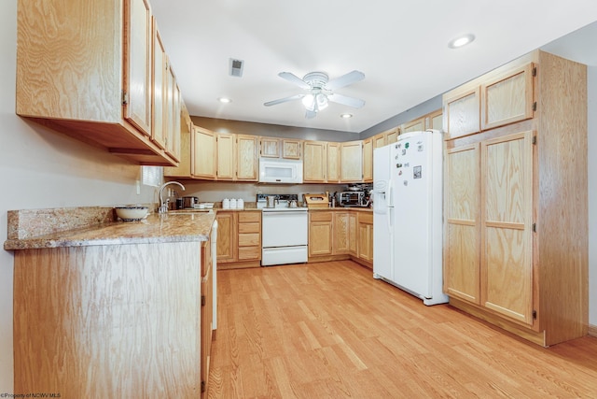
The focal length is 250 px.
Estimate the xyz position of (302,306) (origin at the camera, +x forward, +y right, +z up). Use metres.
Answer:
(2.47, 0.04, -1.05)

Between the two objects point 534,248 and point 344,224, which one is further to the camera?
point 344,224

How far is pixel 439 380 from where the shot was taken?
1.47m

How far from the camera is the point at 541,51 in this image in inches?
71.6

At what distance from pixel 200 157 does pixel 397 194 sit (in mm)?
2837

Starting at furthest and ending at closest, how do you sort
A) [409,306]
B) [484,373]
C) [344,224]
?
[344,224], [409,306], [484,373]

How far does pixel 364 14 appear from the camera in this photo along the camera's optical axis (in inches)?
73.6

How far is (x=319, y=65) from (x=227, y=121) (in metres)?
2.27

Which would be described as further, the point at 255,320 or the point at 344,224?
the point at 344,224

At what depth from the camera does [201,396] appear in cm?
122

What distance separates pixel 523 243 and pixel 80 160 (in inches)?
117

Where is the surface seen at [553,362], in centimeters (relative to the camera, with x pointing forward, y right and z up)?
(164, 166, -105)

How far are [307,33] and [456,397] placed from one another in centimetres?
263

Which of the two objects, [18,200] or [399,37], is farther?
[399,37]

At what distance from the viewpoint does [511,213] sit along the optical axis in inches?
77.0

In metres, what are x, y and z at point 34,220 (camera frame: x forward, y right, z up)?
(1.03, -1.07, -0.08)

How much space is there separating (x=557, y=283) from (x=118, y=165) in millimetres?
3415

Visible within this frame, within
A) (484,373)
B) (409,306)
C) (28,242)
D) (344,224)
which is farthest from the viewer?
(344,224)

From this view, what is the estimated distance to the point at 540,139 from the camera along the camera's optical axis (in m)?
1.81

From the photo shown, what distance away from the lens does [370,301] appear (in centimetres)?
261

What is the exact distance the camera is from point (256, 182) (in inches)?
176

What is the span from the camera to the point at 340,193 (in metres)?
4.84

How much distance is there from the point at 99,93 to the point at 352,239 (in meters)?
3.79
